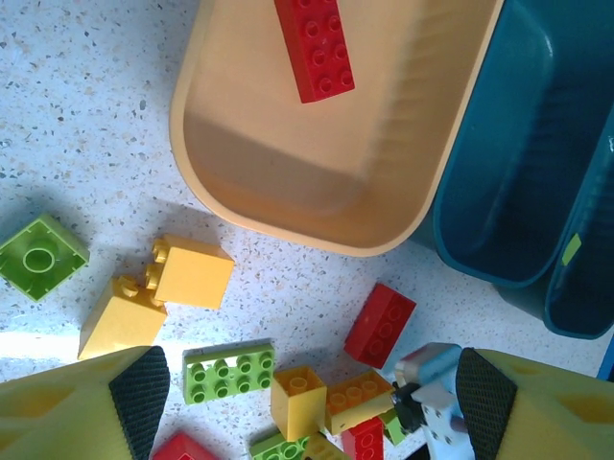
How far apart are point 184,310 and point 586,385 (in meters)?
0.222

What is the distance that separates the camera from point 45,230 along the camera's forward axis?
0.182 meters

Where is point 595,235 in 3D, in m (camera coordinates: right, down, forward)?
(0.342, 0.007, 0.438)

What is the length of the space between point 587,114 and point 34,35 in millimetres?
402

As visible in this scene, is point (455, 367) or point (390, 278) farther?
point (390, 278)

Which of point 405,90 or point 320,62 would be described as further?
point 405,90

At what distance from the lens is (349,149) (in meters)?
0.273

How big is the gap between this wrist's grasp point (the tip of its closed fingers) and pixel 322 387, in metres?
0.201

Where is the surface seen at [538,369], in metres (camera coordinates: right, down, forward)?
(0.048, 0.029, 0.076)

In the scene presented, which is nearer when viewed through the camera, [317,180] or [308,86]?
[308,86]

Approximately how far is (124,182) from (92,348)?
0.092 meters

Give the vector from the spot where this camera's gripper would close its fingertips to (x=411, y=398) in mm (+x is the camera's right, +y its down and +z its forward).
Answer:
(59, 64, 122)

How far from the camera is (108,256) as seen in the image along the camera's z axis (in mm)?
217

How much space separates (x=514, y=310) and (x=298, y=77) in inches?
14.36

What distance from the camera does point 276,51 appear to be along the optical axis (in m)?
0.233

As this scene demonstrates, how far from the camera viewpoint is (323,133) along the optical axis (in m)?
0.261

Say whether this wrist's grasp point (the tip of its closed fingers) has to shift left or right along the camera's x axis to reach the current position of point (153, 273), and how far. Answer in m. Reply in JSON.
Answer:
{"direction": "left", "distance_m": 0.088}

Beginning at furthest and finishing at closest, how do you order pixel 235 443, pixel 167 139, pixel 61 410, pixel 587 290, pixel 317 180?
pixel 587 290 → pixel 235 443 → pixel 317 180 → pixel 167 139 → pixel 61 410

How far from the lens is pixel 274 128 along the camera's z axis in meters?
0.244

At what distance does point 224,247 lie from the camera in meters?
0.249

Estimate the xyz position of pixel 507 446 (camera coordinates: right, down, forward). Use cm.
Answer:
(3.9, 4.2, 7.2)

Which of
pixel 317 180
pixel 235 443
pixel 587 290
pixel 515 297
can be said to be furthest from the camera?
pixel 587 290

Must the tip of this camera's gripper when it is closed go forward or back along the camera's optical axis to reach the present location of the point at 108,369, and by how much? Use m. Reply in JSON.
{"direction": "back", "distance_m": 0.018}

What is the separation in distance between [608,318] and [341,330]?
1.033 ft

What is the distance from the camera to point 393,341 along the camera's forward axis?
1.022 feet

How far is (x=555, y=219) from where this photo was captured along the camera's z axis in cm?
32.1

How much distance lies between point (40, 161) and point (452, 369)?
255 mm
